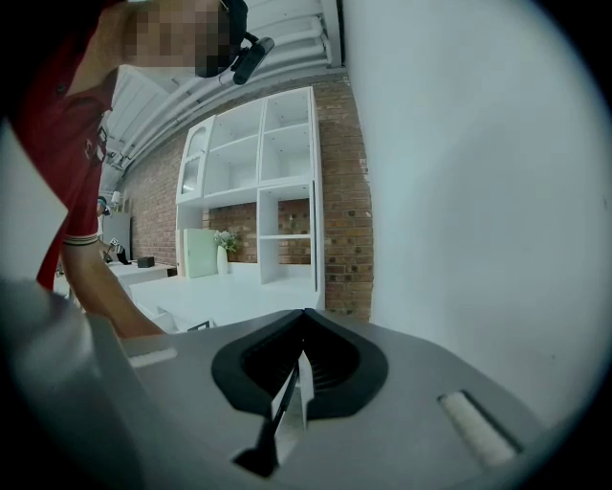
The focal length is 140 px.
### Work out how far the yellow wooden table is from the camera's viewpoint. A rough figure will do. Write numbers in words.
Not in view

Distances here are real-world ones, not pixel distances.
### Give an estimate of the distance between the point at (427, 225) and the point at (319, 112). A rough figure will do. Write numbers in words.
Forty-six inches

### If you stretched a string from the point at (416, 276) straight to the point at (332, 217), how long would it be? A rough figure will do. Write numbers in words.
Twenty-five inches

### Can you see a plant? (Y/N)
Y

